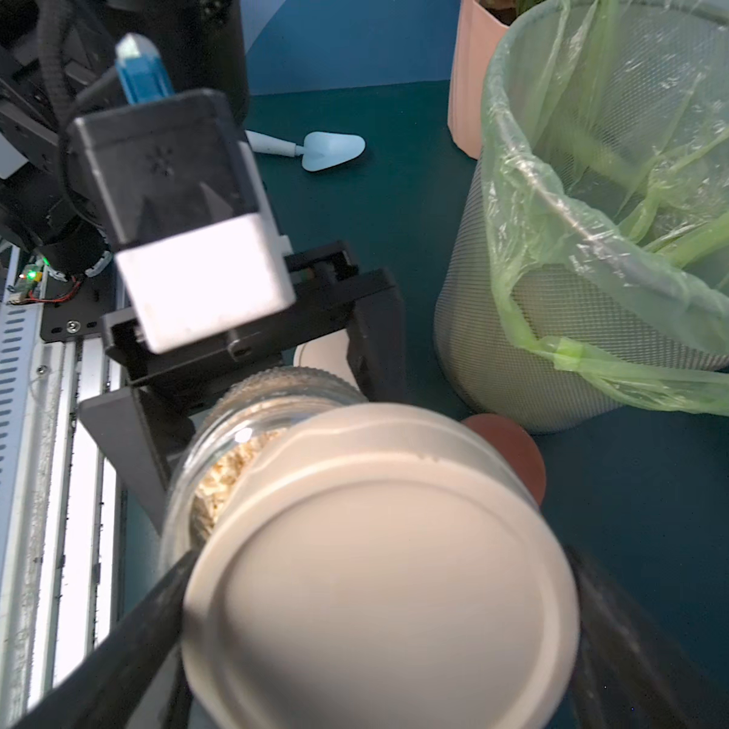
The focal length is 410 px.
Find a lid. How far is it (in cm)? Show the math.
Pixel: (383, 585)
Endpoints: (196, 566), (568, 566)
Apparent size = 568 - 196 = 372 px
Actual size ~ 7.1 cm
Distance from the camera = focal length * actual size / apparent size = 410 * 7.1 / 372 = 7.8 cm
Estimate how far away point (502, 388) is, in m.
0.36
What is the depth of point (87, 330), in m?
0.45
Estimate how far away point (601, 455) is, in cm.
44.6
